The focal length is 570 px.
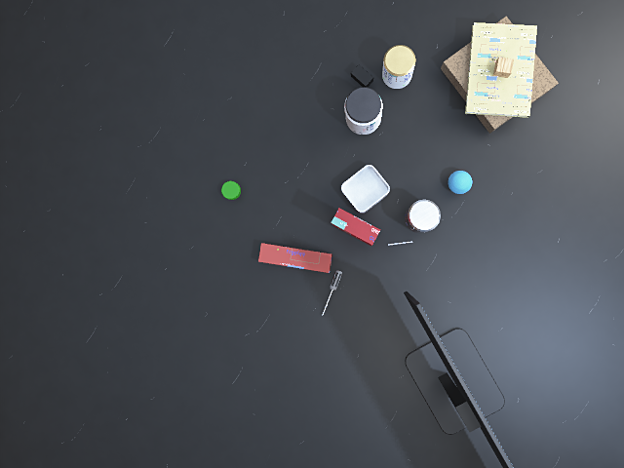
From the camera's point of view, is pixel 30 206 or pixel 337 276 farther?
pixel 30 206

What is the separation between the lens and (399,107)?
1.425 meters

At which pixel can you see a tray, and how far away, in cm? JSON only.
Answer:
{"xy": [365, 188], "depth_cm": 142.3}

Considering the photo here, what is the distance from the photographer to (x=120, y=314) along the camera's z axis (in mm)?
1474

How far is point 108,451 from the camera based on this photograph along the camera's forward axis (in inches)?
57.65

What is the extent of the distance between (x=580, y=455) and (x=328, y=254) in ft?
2.519

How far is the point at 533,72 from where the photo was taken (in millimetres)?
1347

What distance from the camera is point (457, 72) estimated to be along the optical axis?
1364mm

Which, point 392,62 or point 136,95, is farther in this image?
point 136,95

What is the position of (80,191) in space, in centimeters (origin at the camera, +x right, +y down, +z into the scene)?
(-60.7, -11.1, 149.5)

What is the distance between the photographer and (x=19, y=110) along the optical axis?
4.980ft

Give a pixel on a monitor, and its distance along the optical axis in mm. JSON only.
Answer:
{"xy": [471, 370], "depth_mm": 1378}

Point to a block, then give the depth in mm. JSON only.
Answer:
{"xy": [362, 76], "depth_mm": 1406}

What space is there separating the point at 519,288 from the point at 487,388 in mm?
254

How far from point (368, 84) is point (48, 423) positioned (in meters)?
1.196

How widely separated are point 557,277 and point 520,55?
1.757 ft

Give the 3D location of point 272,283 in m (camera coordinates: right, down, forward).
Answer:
(-0.100, 0.124, 1.440)

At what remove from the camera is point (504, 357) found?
1.382 metres

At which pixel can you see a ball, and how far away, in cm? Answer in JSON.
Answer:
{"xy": [459, 181], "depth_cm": 135.0}

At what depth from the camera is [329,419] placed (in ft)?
4.644

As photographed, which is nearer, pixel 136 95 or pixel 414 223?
pixel 414 223
